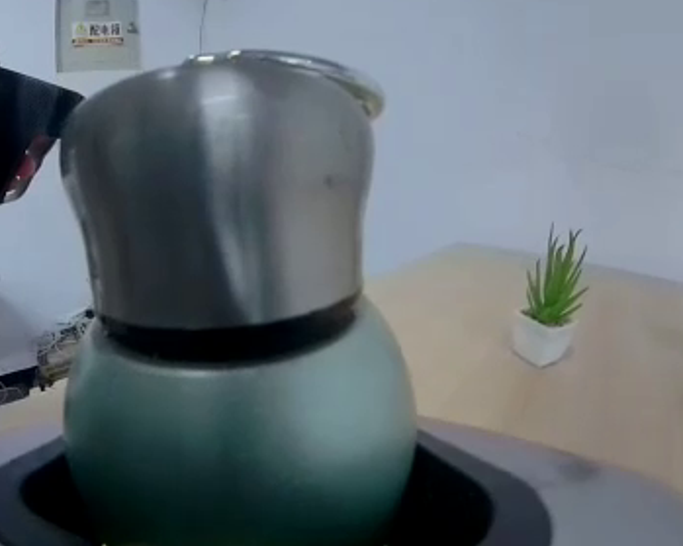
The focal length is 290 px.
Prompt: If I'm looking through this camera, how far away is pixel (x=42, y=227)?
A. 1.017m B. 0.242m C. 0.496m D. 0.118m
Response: A.

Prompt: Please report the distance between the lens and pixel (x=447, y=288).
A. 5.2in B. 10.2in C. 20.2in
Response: C.

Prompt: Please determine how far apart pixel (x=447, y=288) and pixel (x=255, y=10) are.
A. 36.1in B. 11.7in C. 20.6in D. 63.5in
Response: D.

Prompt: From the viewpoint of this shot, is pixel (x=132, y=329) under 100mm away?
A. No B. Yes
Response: B.

